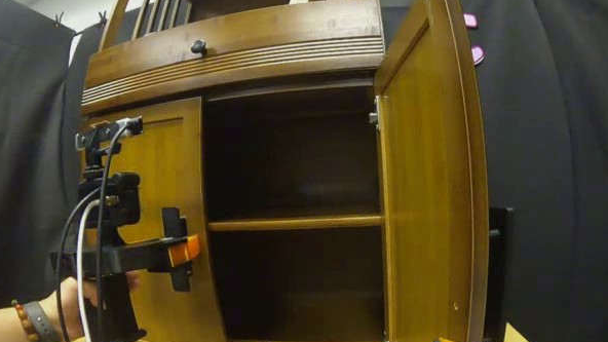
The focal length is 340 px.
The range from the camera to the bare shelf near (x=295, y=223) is 46.8 centimeters.
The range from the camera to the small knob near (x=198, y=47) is 48.7 centimeters.
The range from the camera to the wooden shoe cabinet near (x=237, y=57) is 49.6 centimeters.
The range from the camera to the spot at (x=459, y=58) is 15.3 centimeters.
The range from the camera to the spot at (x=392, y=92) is 35.5 centimeters.
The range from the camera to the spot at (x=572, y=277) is 78.6 centimeters.
